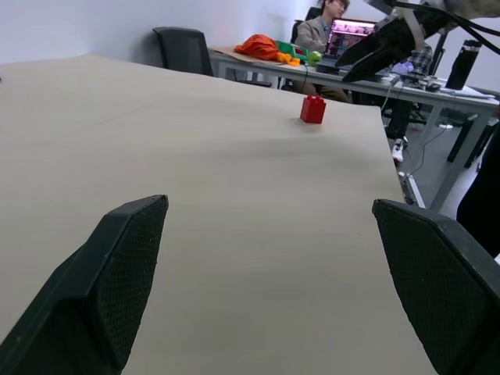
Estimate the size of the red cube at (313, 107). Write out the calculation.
True span ≈ 4.6 cm
Edges: (310, 122), (316, 97)
Span in pixels = sqrt((316 - 310)^2 + (122 - 97)^2) = 26 px
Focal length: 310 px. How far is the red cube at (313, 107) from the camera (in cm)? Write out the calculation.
Distance = focal length * true span / span in pixels = 310 * 4.6 / 26 = 54.8 cm
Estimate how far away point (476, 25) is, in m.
0.373
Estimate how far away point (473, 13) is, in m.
0.371
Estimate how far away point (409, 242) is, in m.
0.081
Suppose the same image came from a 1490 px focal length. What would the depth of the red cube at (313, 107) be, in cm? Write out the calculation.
Distance = focal length * true span / span in pixels = 1490 * 4.6 / 26 = 263.6 cm
